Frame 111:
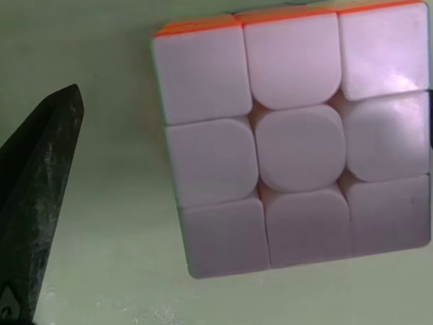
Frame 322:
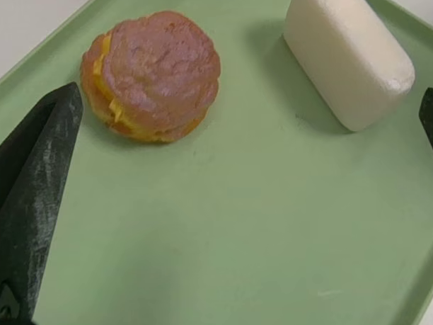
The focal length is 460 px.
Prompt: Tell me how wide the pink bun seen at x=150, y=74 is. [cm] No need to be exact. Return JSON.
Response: {"estimate_cm": 8}

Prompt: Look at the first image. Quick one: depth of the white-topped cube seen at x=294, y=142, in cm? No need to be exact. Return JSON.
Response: {"estimate_cm": 10}

